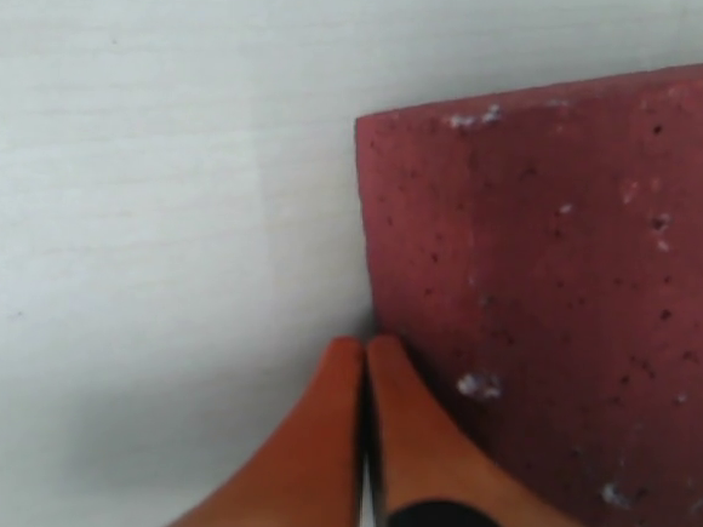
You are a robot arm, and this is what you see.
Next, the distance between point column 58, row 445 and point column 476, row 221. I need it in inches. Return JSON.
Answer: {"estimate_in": 3.7}
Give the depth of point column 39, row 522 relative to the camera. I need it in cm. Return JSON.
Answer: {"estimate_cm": 12.3}
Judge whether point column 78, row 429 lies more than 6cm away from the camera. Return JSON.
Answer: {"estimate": true}
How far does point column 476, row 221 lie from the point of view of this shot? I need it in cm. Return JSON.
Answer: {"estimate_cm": 8.0}
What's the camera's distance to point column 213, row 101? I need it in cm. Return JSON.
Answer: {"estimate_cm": 11.9}
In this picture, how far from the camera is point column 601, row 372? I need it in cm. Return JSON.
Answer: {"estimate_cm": 8.9}
